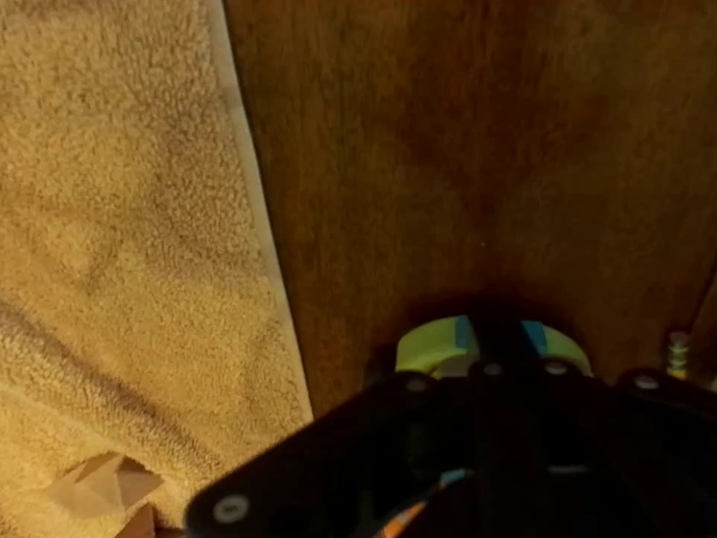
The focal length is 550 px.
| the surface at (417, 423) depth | 113 millimetres. |
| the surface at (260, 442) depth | 267 millimetres. |
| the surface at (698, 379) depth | 219 millimetres. |
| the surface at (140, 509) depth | 304 millimetres. |
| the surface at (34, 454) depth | 282 millimetres. |
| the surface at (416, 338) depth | 209 millimetres. |
